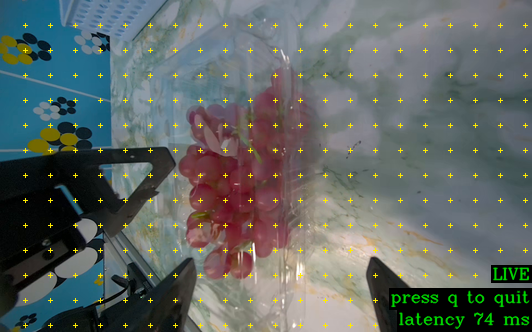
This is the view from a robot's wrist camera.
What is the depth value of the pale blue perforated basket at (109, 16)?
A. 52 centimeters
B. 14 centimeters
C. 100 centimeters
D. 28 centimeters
D
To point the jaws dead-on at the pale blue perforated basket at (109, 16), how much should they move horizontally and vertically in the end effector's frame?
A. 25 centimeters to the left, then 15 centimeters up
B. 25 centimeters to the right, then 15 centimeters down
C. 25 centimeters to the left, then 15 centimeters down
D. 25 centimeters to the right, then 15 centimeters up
A
